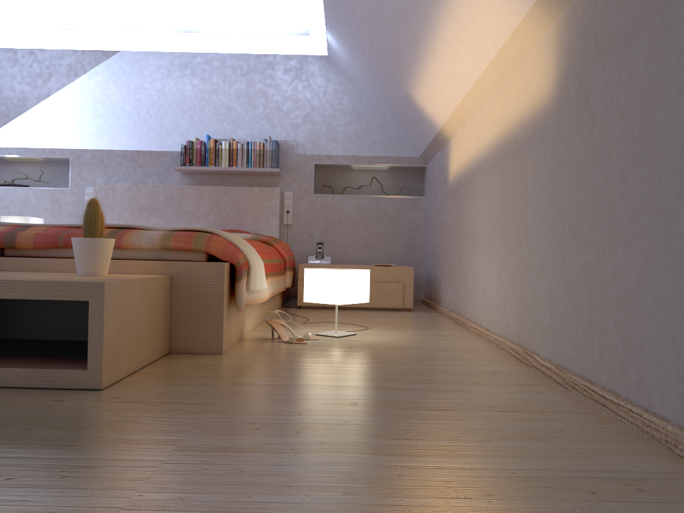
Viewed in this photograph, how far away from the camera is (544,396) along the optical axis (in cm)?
172

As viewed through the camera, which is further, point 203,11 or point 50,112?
point 50,112

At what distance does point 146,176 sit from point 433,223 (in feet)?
8.52

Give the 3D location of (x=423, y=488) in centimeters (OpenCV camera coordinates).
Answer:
(14, 40, 101)

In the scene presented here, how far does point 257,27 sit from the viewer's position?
517cm

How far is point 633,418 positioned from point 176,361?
1.48 metres

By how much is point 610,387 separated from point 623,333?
17 centimetres

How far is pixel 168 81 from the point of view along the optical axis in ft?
17.5

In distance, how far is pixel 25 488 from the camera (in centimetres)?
97

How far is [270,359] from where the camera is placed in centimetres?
224

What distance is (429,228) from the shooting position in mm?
5044

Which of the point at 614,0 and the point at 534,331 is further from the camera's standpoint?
the point at 534,331

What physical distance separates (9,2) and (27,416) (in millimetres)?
4598

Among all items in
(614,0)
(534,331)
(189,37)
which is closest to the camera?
(614,0)

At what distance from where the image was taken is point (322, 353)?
2393 mm

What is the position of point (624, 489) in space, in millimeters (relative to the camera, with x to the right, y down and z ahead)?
(490, 404, 1029)

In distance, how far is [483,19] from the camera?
250 centimetres

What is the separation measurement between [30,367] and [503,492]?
4.42 feet

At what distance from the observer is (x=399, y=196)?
5335 mm

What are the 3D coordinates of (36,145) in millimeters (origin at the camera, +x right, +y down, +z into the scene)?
(-2760, -998, 5350)

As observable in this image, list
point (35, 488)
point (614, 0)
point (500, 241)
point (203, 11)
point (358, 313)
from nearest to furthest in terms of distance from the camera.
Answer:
point (35, 488)
point (614, 0)
point (500, 241)
point (358, 313)
point (203, 11)

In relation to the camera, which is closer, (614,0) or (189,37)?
(614,0)

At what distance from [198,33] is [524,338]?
4.30 meters
